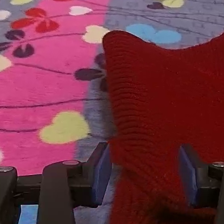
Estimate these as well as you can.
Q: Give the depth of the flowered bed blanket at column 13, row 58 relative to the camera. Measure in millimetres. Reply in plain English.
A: About 340 mm.
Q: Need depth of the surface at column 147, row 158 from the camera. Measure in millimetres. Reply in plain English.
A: It's about 219 mm away.
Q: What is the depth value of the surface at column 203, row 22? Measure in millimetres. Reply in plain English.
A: Depth: 426 mm.
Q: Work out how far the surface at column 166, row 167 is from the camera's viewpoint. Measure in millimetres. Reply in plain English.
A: I'd say 214 mm.
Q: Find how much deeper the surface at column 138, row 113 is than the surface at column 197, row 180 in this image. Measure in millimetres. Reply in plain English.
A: Around 148 mm deeper.
